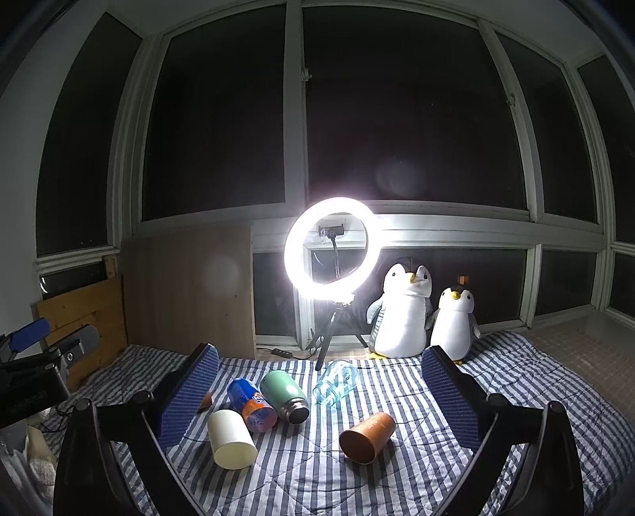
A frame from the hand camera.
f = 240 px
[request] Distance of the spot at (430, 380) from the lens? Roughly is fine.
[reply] Approx. 10 centimeters.
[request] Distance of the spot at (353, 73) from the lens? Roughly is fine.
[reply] Approx. 66 centimeters.
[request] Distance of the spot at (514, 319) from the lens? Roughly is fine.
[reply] Approx. 79 centimeters.
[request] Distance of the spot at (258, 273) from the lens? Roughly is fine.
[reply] Approx. 82 centimeters.
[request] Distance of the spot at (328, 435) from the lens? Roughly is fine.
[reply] Approx. 41 centimeters.
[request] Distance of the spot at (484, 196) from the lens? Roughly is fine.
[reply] Approx. 71 centimeters.
